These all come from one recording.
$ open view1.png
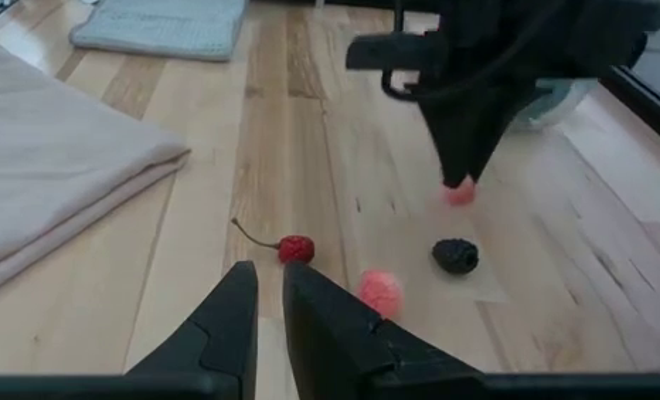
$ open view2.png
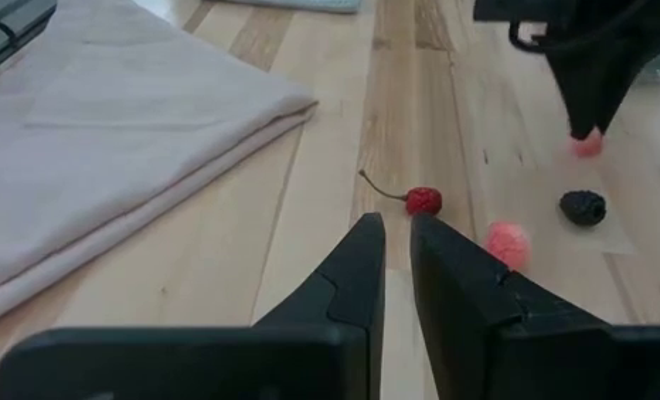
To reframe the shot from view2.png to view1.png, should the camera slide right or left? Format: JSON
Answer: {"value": "right"}
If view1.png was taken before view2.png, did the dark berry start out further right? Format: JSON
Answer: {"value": "no"}
